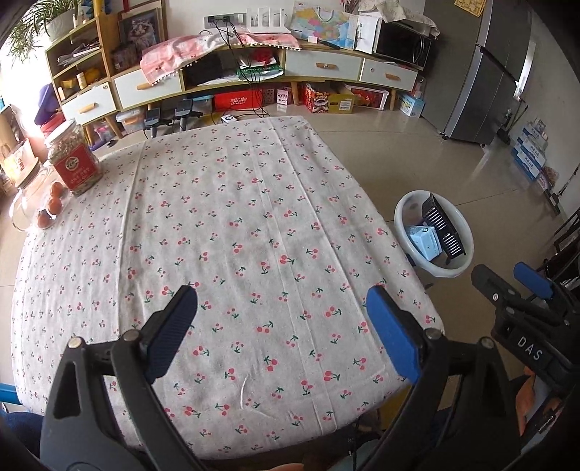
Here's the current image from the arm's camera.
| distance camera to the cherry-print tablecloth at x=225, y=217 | 31.3 cm. |
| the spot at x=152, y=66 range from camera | 73.3 cm. |
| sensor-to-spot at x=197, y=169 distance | 37.0 cm. |
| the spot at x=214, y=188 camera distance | 34.5 cm. |
